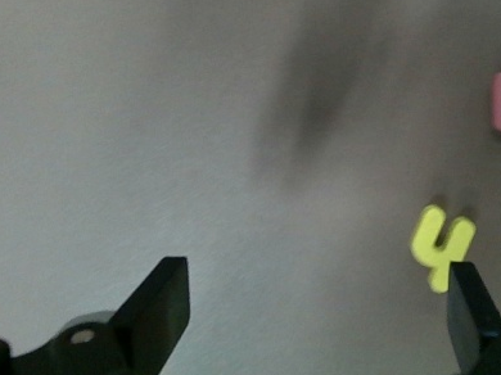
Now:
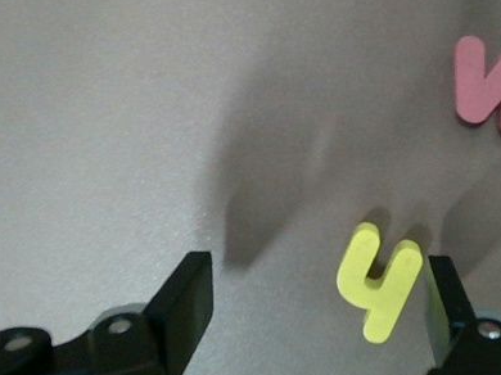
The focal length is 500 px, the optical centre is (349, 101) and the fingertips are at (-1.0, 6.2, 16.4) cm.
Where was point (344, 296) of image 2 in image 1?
[416, 257]
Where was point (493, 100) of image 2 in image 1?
out of view
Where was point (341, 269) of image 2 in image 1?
[413, 238]
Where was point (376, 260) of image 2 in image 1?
[441, 231]
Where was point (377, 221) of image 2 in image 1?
[440, 204]
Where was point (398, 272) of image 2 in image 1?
[457, 239]
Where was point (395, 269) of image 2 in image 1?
[454, 237]
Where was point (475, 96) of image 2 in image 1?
out of view
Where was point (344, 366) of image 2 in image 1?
[414, 314]
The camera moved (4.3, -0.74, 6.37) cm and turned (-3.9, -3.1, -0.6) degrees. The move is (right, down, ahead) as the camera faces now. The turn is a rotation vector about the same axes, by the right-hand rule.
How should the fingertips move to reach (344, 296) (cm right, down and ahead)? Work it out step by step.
Match in image 1: (416, 257)
Lens distortion: small
Without the rotation = (416, 257) rotated by (3.9, 3.1, 0.6) degrees = (441, 222)
Parallax in x = 441 − 344 = 97 px
Pixels from centre = 441 − 349 = 92 px
Depth = (focal length × move right − pixels from centre × move ahead) ÷ parallax = (500 × 4.3 − 92 × 6.37) ÷ 97 = (2150 − 586.04) ÷ 97 = 1563.96 ÷ 97 = 16.1 cm
Right of the camera = (x − centre x) × depth ÷ focal length = (344 − 349) × 16.1 ÷ 500 = -0.2 cm
Down from the camera = (y − centre y) × depth ÷ focal length = (296 − 101) × 16.1 ÷ 500 = 6.3 cm
Offset = (right, down, depth) − fingertips = (-0.2, 6.3, 16.1) − (-1.0, 6.2, 16.4) = (0.8, 0.1, -0.3) cm
Between the fingers? yes
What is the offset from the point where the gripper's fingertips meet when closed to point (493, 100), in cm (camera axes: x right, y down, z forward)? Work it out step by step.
Match in image 1: out of view, so can't triangulate
Depth ≈ 14.7 cm
Right of the camera = (x − centre x) × depth ÷ focal length = (493 − 349) × 14.7 ÷ 500 = 4.2 cm
Down from the camera = (y − centre y) × depth ÷ focal length = (100 − 101) × 14.7 ÷ 500 = 0.0 cm
Offset = (right, down, depth) − fingertips = (4.2, 0.0, 14.7) − (-1.0, 6.2, 16.4) = (5.2, -6.2, -1.7) cm
Between the fingers? no
